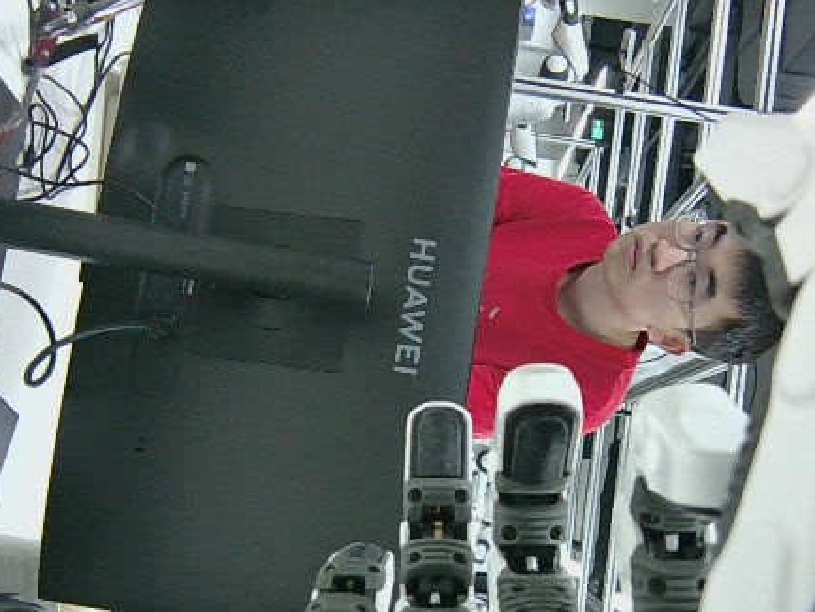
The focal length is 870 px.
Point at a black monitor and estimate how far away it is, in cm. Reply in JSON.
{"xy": [302, 115], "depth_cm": 69.7}
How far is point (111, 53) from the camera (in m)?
0.901
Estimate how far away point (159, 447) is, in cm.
67.9
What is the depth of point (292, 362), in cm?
67.3
